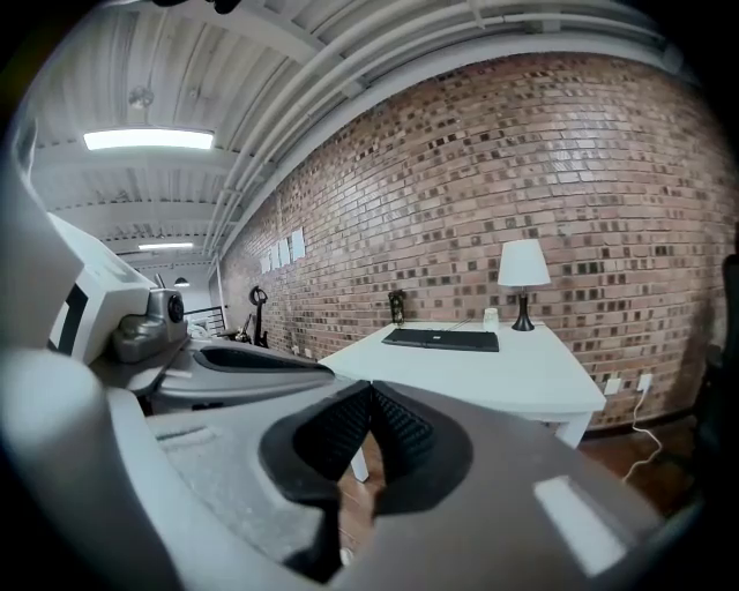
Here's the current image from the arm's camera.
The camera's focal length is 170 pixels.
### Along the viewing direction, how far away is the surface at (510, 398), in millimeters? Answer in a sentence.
The camera is separated from the surface at (510, 398) by 269 mm.

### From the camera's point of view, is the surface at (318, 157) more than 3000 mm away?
no

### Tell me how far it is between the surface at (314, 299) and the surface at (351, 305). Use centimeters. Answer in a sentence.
A string stretched from the surface at (314, 299) to the surface at (351, 305) would measure 45.6 cm.

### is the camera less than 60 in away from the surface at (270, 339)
no

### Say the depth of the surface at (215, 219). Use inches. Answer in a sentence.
In this image, the depth of the surface at (215, 219) is roughly 99.8 in.

